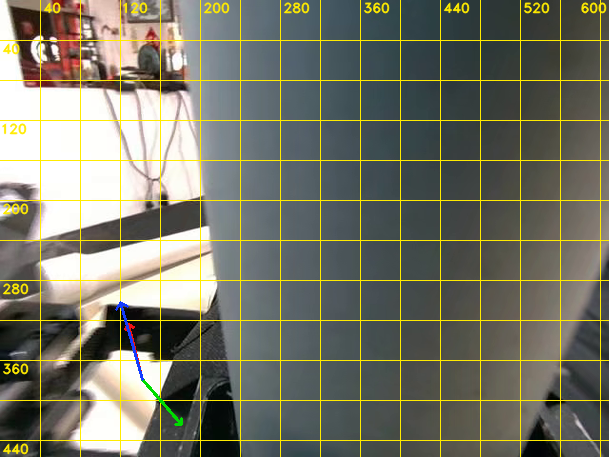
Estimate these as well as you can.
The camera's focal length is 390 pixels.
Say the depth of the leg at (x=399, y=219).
4.1 centimeters.
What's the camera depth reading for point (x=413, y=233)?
4.2 centimeters.
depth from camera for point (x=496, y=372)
5.1 centimeters.
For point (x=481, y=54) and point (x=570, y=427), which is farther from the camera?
Point (x=570, y=427).
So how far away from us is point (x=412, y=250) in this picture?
4.3 centimeters.
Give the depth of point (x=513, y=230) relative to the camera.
4.2 centimeters.
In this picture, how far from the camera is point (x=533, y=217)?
4.1 centimeters.
